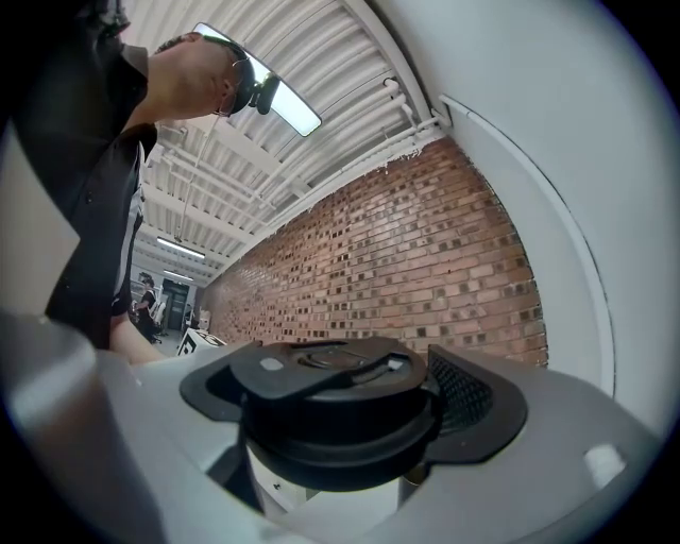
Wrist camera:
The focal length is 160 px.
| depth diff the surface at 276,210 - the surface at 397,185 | 1.21m |
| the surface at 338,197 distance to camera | 1.47m |
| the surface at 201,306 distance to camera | 3.69m |
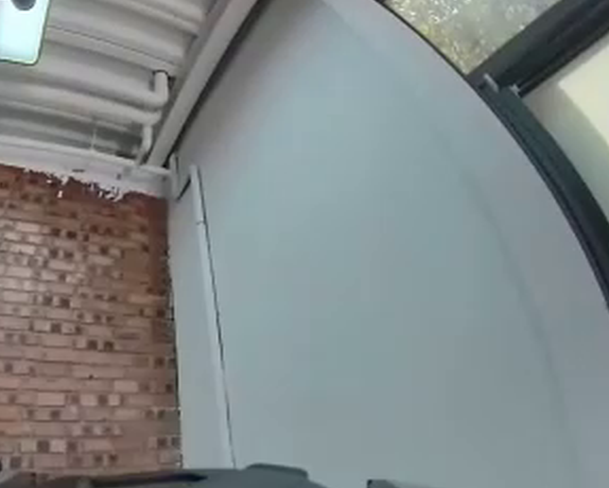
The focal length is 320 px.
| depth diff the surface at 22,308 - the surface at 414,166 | 0.24m |
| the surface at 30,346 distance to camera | 0.86m |
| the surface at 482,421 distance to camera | 0.45m |
